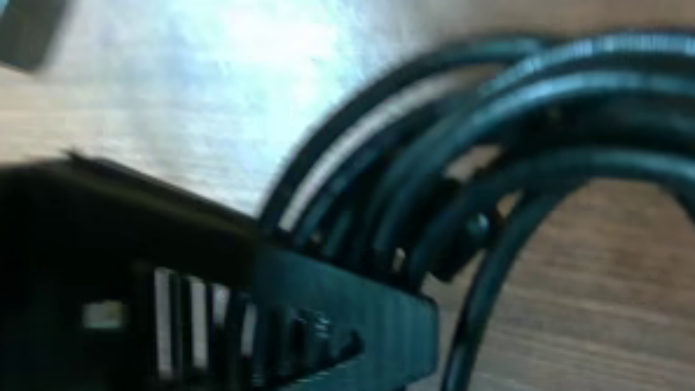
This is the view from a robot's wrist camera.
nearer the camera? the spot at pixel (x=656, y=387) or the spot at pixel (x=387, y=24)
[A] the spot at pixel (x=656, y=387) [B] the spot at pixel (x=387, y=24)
[A] the spot at pixel (x=656, y=387)
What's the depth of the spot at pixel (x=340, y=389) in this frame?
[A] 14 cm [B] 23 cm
[A] 14 cm
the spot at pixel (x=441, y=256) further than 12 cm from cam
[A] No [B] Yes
[B] Yes
